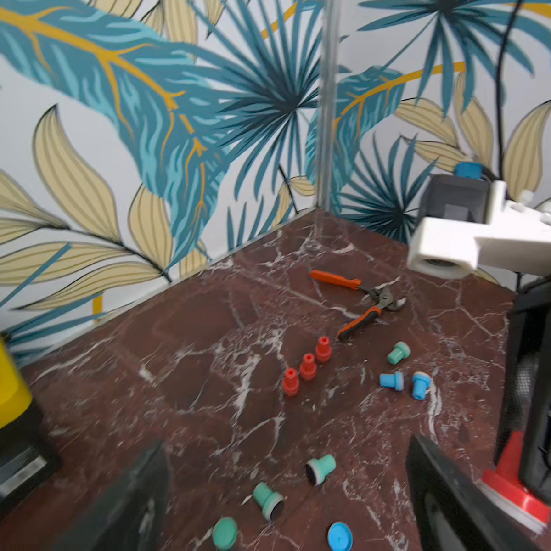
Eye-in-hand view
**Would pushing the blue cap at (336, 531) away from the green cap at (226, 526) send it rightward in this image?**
yes

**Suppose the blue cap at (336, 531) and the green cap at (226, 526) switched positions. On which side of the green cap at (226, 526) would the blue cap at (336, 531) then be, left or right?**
left

